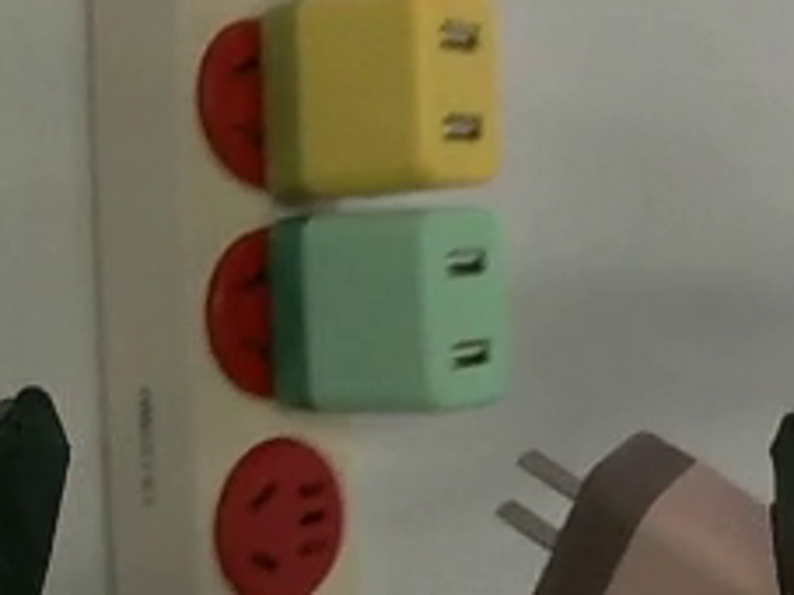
Prompt: Which horizontal direction in the image must a gripper holding the strip go to deliver it to the green adapter near column 393, row 313, right or left?
Response: Right

Prompt: If this photo were mirrored left-to-right, would the strip then appear to the left of the green adapter near column 393, row 313?
Response: No

Prompt: If this photo were cut into a left photo and a right photo, which one, left or right, would the plug mostly fit into?
Response: Right

Prompt: Mirror this picture across its vertical midline: is the plug now left or right of centre?
Response: Left

